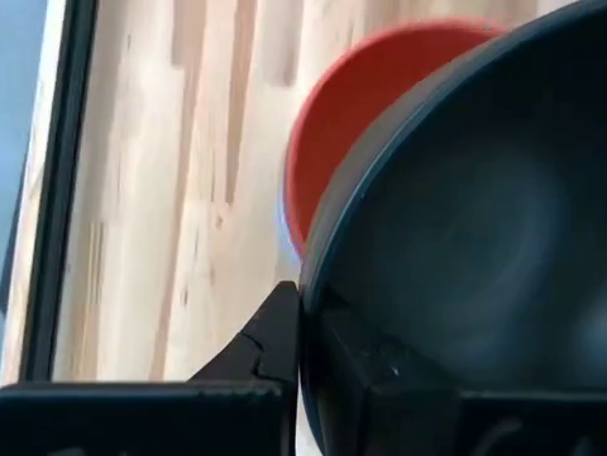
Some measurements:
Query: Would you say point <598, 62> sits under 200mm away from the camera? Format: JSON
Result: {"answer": true}
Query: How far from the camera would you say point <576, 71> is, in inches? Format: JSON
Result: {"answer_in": 4}
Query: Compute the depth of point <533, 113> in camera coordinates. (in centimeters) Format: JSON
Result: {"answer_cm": 12}
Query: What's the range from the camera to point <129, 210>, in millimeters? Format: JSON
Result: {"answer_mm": 354}
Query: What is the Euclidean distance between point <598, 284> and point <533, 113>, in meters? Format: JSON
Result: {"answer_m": 0.07}
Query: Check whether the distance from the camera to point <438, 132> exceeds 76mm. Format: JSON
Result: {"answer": true}
